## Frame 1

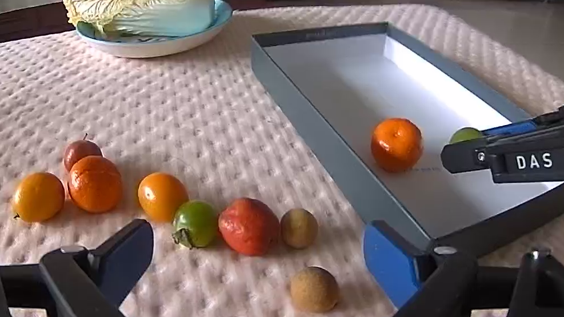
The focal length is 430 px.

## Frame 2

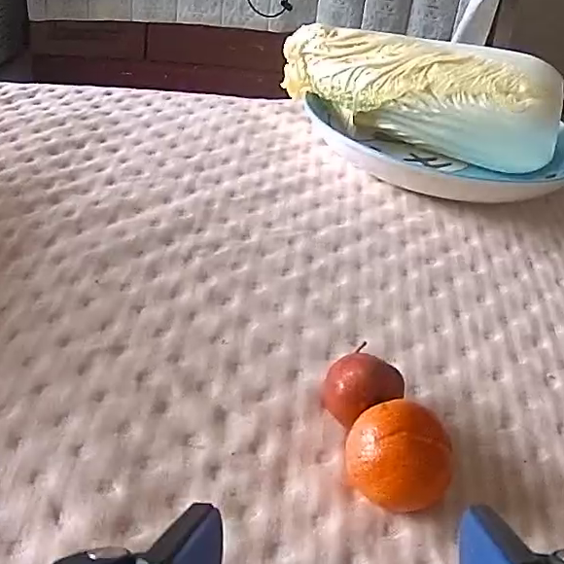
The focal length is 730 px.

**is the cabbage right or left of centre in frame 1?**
Left.

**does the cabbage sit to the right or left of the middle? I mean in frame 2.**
Right.

